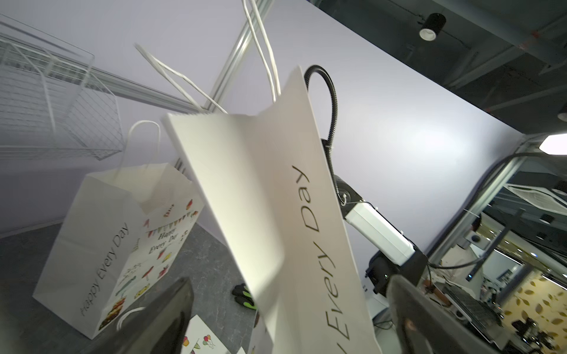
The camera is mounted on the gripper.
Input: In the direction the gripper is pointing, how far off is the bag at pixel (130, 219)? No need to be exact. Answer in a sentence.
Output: The fingertips would draw level with the bag at pixel (130, 219) after a forward move of 9in.
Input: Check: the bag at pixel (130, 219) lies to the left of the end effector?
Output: yes
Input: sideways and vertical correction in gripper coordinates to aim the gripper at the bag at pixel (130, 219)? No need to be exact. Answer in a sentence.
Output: The sideways and vertical offset from the gripper's axis to the bag at pixel (130, 219) is 11in to the left and 5in down.
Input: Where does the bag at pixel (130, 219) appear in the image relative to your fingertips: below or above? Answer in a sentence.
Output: In the image, the bag at pixel (130, 219) is above the fingertips.
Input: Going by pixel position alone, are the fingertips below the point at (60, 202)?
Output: Yes.
